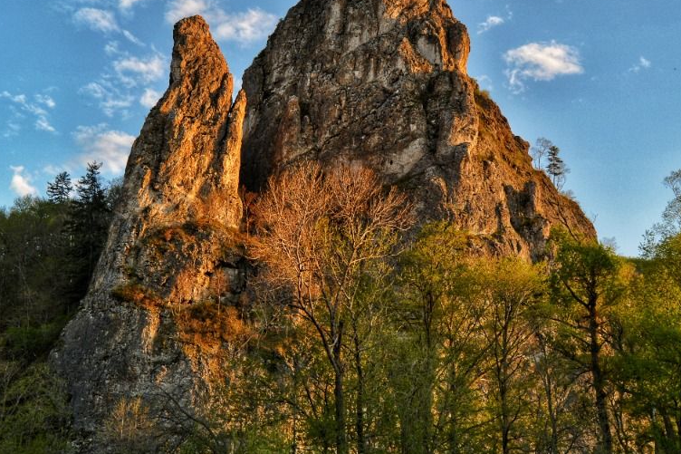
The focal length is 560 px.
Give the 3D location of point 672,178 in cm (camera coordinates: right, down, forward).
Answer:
(1148, -168, 2103)

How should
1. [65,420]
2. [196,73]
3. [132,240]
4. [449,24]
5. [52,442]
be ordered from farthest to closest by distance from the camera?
[449,24], [196,73], [132,240], [65,420], [52,442]

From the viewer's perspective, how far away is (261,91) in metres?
59.0

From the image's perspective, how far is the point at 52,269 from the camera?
45091 mm

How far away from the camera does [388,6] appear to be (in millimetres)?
55895

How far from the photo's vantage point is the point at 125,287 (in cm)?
3642

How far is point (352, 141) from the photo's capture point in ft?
164

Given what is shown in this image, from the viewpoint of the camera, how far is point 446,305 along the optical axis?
20719mm

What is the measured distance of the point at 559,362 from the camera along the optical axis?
64.1 feet

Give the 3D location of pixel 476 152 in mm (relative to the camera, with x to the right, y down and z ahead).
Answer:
(11554, -6417, 49891)

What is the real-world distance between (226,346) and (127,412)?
987 centimetres

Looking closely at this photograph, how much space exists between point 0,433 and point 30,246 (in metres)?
31.6

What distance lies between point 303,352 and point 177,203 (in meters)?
28.9

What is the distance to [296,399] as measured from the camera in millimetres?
14581

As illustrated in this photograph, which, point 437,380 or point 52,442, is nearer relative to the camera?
point 437,380

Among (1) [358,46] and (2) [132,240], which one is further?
(1) [358,46]

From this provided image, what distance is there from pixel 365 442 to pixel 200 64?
41.9 m

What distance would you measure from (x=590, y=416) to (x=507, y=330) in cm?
364

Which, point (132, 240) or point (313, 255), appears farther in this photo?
point (132, 240)

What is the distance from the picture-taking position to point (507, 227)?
47.9 metres

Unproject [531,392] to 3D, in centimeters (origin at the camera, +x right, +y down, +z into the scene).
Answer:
(620, 547, 1919)

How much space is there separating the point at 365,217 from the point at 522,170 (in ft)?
152

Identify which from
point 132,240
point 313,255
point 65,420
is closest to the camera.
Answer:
point 313,255
